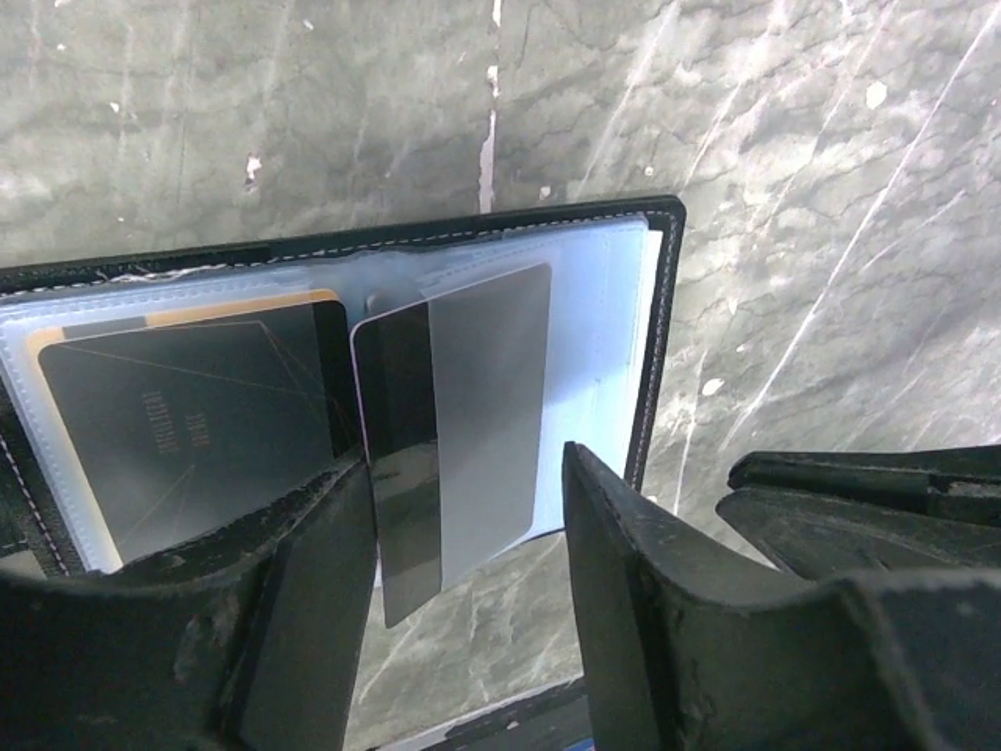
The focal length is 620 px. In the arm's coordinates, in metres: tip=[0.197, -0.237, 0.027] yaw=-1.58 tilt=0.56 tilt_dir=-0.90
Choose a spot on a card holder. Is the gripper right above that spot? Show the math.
Card holder: at (606, 257)
Where the gripper would land: (494, 444)
Error right in the image ≈ 0.034 m
Error up in the image ≈ 0.041 m
Image right, in the arm's axes = (cos(yaw), sin(yaw)) = (cos(-1.58), sin(-1.58)) = (-0.009, -1.000)
Image up, in the arm's axes = (-sin(yaw), cos(yaw)) = (1.000, -0.009)
Move = error right × image right + error up × image up = 0.034 × (-0.009, -1.000) + 0.041 × (1.000, -0.009) = (0.041, -0.034) m
Target = tip + move = (0.197, -0.237) + (0.041, -0.034) = (0.238, -0.271) m
Distance to move = √(0.041² + (-0.034)²) = 0.053 m
Lined up (within 0.02 m)? 0.053 ≥ 0.02, so no
